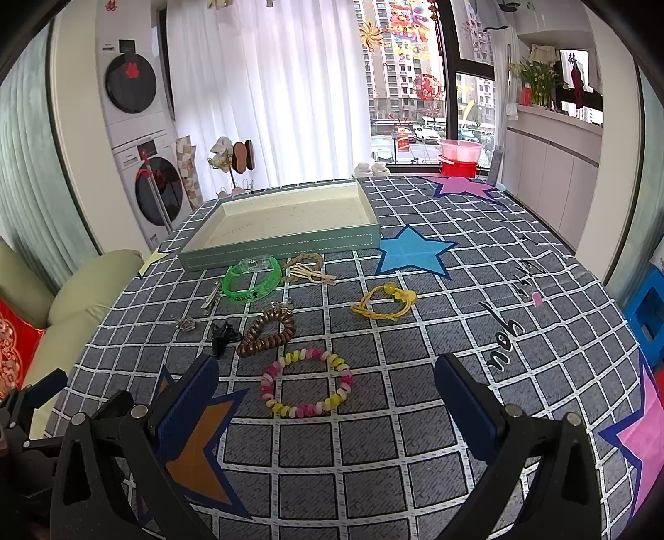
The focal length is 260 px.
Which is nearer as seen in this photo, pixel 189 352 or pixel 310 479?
pixel 310 479

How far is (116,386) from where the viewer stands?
0.630 feet

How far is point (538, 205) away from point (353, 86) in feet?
5.227

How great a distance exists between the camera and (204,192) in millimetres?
1983

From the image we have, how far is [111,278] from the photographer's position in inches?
20.71

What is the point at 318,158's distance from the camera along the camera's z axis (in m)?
1.806

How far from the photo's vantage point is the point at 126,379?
0.201 m

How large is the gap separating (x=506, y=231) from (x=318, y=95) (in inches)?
69.15

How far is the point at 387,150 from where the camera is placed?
1882mm

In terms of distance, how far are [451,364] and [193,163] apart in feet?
6.977

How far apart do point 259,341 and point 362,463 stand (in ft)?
0.449

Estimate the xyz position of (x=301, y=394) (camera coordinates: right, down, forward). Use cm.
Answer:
(-1.8, 8.6, 18.5)

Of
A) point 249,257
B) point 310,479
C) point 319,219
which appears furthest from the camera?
point 319,219

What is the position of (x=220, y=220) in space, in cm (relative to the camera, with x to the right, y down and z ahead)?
(-21.1, -12.8, 47.4)

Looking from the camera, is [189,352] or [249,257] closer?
[189,352]

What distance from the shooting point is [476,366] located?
0.177 m

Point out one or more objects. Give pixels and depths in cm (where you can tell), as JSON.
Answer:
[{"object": "tabletop", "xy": [414, 332], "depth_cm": 21.6}, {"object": "silver hair clip", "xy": [210, 296], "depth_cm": 29.3}, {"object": "translucent green plastic bangle", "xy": [250, 279]}, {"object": "pink-and-yellow beaded bracelet", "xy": [306, 383]}, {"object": "small silver charm", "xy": [185, 323], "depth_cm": 25.9}, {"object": "brown coiled spiral hair tie", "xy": [267, 332]}]

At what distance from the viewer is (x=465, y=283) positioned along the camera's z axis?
10.03 inches
